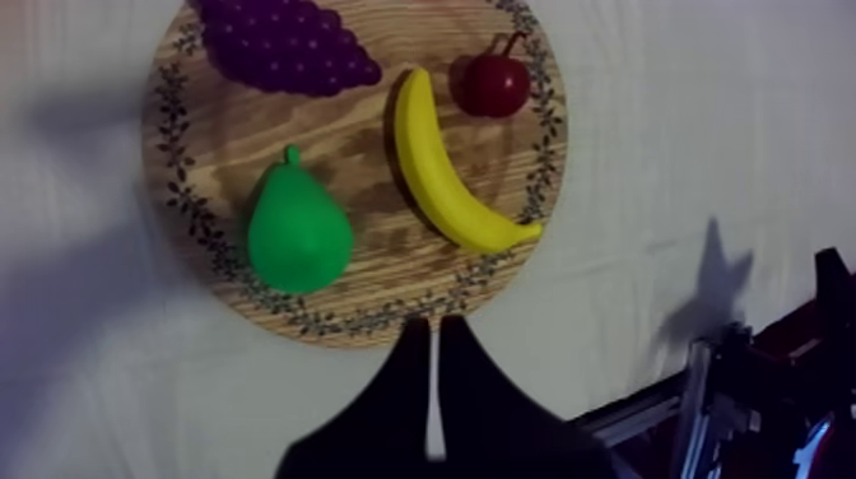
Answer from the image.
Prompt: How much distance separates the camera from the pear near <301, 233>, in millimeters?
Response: 313mm.

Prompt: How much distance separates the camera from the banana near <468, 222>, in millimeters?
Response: 374mm.

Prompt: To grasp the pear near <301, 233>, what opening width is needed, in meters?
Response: 0.070m.

